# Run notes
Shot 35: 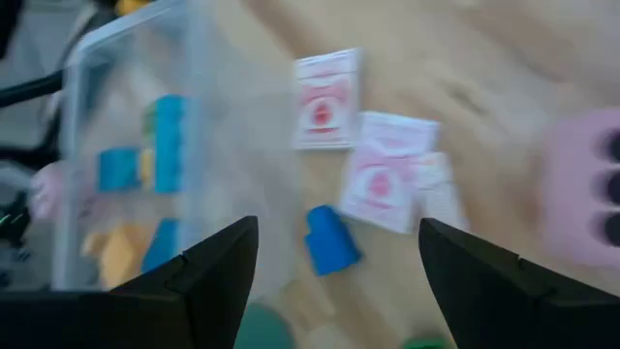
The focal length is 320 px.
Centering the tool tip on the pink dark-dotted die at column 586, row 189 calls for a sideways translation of 0.12 metres right.
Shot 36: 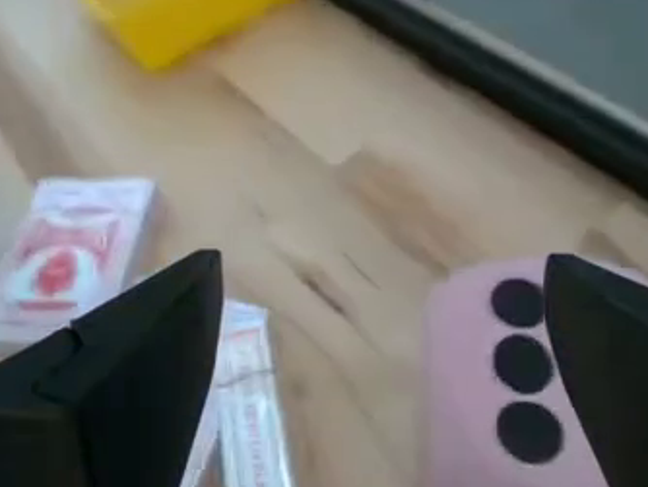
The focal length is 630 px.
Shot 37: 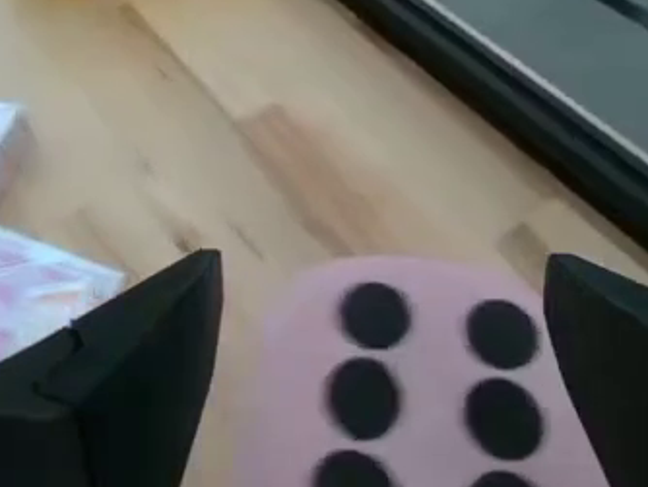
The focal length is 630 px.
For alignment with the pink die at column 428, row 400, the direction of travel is right.
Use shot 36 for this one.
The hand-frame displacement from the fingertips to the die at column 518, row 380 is 0.04 metres right, 0.06 metres down and 0.05 metres forward.
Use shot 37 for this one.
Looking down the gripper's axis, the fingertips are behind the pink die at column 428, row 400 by 0.07 metres.
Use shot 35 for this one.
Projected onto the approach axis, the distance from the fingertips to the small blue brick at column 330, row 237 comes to 0.14 metres.
